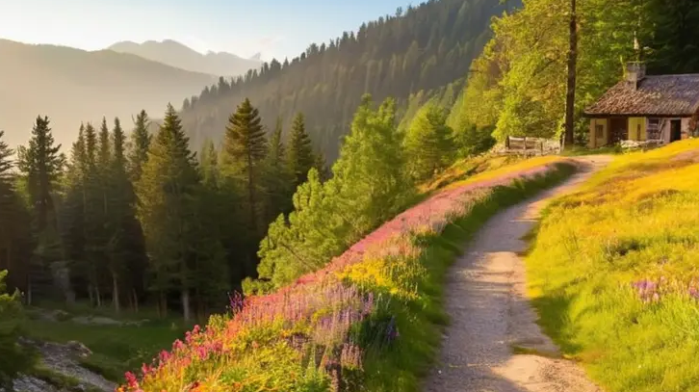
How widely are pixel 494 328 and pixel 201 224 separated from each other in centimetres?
5566

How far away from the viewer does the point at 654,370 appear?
7503mm

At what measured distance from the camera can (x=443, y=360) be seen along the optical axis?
9.16 metres

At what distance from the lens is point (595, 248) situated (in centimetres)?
1407

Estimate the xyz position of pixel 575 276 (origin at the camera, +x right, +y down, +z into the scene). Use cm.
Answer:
(506, 181, 1278)

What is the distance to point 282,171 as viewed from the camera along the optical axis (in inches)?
2838

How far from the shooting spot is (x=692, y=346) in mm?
7601

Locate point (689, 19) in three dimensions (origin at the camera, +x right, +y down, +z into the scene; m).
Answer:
(33.47, -17.32, 56.08)

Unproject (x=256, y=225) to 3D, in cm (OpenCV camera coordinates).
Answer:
(-1151, 371, 7144)

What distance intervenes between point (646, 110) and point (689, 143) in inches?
338

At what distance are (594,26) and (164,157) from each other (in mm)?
44362

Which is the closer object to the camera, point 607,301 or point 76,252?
point 607,301

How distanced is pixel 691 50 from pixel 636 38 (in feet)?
26.7

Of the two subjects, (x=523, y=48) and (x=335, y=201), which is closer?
(x=335, y=201)

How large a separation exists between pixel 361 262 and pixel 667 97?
41925 mm

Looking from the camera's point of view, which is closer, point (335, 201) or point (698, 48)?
point (335, 201)

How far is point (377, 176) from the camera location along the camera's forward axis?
110 ft

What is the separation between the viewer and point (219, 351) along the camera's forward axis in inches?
302

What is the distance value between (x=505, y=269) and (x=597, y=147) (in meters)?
36.9

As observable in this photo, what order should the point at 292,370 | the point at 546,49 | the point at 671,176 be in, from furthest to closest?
the point at 546,49 > the point at 671,176 > the point at 292,370

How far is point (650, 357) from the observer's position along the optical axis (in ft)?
25.5

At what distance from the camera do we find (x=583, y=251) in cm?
1431

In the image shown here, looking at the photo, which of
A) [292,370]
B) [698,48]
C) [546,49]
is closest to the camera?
[292,370]
